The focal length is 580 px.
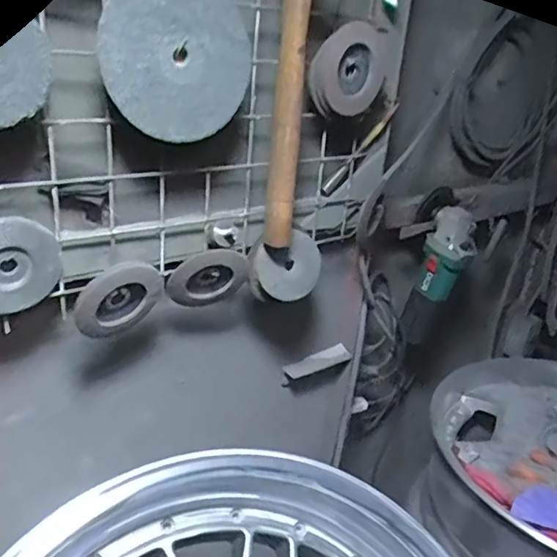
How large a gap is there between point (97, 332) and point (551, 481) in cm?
62.9

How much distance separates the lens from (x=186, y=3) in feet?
1.660

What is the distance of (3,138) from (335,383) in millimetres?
591

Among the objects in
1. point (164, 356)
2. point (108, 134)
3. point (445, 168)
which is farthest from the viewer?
point (445, 168)

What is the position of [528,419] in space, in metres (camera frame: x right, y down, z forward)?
(0.407, 0.229, 0.938)

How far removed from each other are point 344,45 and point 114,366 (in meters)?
0.447

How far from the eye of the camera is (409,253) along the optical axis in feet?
3.345

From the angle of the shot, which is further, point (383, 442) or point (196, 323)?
point (383, 442)

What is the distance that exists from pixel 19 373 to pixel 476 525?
24.96 inches

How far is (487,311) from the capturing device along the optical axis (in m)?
1.261

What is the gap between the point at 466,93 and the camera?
90.9 centimetres

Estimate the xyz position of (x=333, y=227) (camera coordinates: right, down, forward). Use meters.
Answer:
(0.072, -0.067, 0.762)

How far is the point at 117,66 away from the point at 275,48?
0.204 meters

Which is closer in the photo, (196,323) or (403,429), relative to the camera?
(196,323)

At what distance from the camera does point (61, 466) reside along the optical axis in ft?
2.287

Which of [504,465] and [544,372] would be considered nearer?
[504,465]

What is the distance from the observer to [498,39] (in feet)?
2.930

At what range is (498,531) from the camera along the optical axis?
768mm

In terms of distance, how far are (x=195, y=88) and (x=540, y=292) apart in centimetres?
86.7

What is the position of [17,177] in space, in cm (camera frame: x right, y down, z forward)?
(-23.5, -9.1, 52.0)

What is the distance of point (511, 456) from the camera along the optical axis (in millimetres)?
862

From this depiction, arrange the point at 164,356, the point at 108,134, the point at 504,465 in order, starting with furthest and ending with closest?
the point at 504,465, the point at 164,356, the point at 108,134

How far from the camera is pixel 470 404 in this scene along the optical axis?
1.002m
